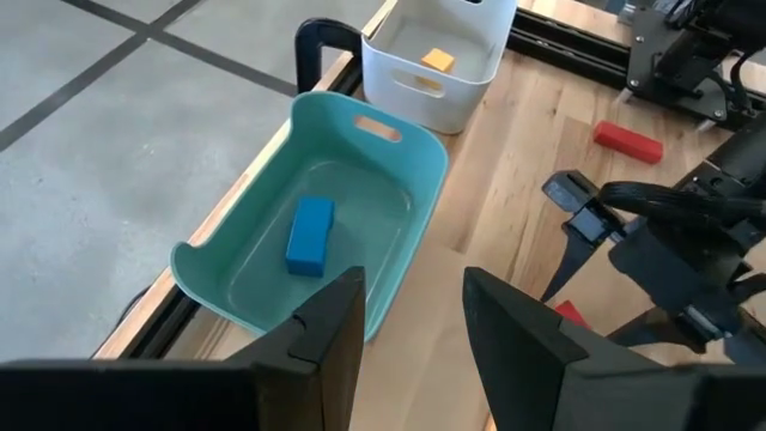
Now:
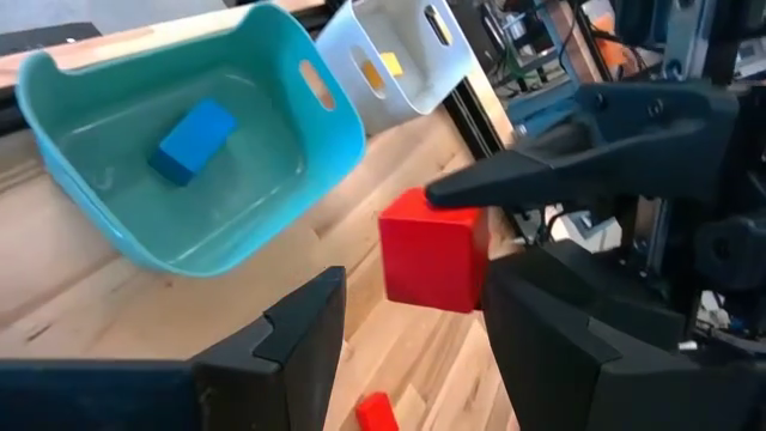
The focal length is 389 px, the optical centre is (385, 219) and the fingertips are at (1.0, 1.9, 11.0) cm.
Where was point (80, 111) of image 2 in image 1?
[227, 267]
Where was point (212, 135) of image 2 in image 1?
[320, 223]
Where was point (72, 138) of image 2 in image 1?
[233, 289]
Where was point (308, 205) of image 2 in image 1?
[422, 229]
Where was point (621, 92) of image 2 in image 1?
out of view
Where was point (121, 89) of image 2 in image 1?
[243, 232]
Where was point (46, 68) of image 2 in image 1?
[185, 254]
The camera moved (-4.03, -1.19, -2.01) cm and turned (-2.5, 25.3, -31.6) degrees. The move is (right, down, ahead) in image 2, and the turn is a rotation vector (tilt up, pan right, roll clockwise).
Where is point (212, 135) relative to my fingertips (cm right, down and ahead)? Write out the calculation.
Same point in image 1: (320, 223)
Lens distortion: small
Without the rotation = (320, 223) rotated by (2.5, -25.3, 31.6) degrees = (140, 111)
Shift in x = 140 - 212 = -72 px
Pixels from centre = 140 - 385 = -245 px
Depth = (focal length · move right - pixels from centre · move ahead) / shift = (389 · (-4.03) - (-245) · (-2.01)) / (-72) = (-1567.67 - 492.45) / (-72) = -2060.12 / (-72) = 28.6 cm
Right of the camera = (x - centre x) · depth / focal length = (212 - 385) · 28.6 / 389 = -12.7 cm
Down from the camera = (y - centre y) · depth / focal length = (135 - 219) · 28.6 / 389 = -6.2 cm
From the fingertips = (right, down, depth) - fingertips = (-12.7, -6.2, 28.6) - (1.0, 1.9, 11.0) = (-13.7, -8.1, 17.6) cm
Would closing now pinch that exact spot? no
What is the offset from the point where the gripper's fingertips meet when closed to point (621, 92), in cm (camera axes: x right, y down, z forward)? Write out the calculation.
Same point in image 1: out of view, so can't triangulate
Depth by eye ≈ 13.8 cm
Right of the camera = (x - centre x) · depth / focal length = (621 - 385) · 13.8 / 389 = 8.4 cm
Down from the camera = (y - centre y) · depth / focal length = (92 - 219) · 13.8 / 389 = -4.5 cm
From the fingertips = (right, down, depth) - fingertips = (8.4, -4.5, 13.8) - (1.0, 1.9, 11.0) = (7.4, -6.4, 2.8) cm
Would closing now pinch that exact spot? no
